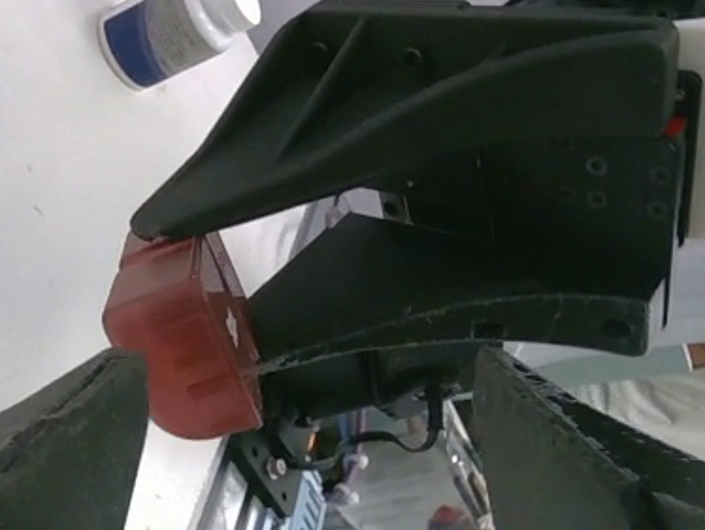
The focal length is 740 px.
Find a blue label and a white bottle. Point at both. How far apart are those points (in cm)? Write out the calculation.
Blue label: at (127, 34), depth ~ 42.7 cm
White bottle: at (185, 19), depth ~ 41.4 cm
Difference across the image ~ 3.6 cm
Depth difference = 42.7 - 41.4 = 1.3 cm
Total distance = sqrt(difference across the image**2 + depth difference**2) = sqrt(3.6**2 + 1.3**2) = 3.8 cm
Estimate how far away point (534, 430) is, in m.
0.103
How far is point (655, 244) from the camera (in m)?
0.185
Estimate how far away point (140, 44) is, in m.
0.426
